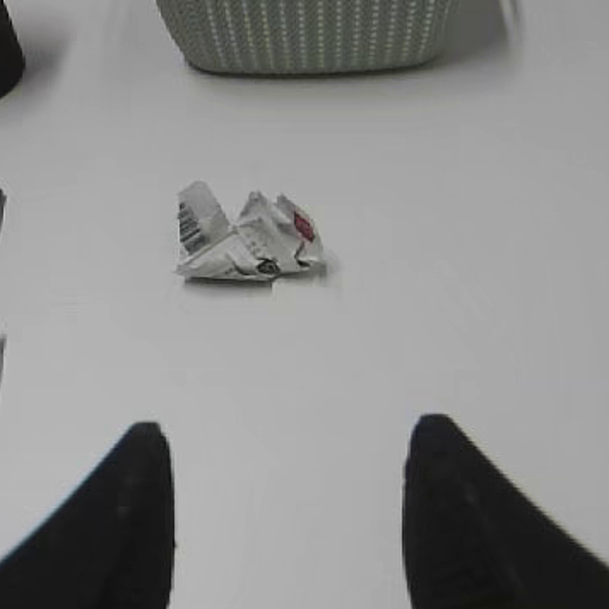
Identify whether the waste paper at pixel (248,238) is left or right of the gripper in the image. -> left
Quick one: is the basket at pixel (313,2) leftward of the tool tip? Answer yes or no. -> no
What is the projected distance from the fingertips to the waste paper at pixel (248,238) along the approach direction (inches)? -> 11.5 in
